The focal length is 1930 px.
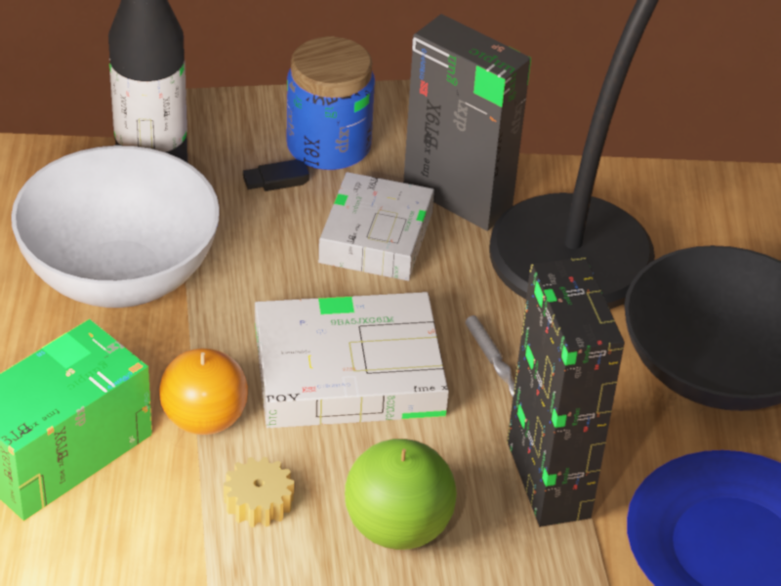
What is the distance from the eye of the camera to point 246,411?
4.734 feet

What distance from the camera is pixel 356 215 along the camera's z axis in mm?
1565

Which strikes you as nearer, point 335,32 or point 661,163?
point 661,163

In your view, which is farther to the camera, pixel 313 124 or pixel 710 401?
pixel 313 124

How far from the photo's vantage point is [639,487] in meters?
1.390

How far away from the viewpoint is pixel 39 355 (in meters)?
1.373

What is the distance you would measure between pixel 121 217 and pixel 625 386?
16.92 inches

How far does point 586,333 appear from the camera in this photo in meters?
1.260

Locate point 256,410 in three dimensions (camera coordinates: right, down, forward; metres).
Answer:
(-0.100, 0.088, 1.444)

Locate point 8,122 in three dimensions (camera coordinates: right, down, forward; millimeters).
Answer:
(-576, -257, 2909)

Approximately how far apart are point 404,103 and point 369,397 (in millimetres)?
383

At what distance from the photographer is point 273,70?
9.943 feet

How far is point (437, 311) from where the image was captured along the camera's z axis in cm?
152.9

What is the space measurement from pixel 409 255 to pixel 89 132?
1461 millimetres

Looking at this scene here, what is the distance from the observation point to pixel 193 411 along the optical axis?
54.59 inches

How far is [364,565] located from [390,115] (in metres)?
0.497

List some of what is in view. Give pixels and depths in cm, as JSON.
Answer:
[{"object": "bowl", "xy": [711, 325], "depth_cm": 152.8}]

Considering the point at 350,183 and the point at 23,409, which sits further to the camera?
the point at 350,183
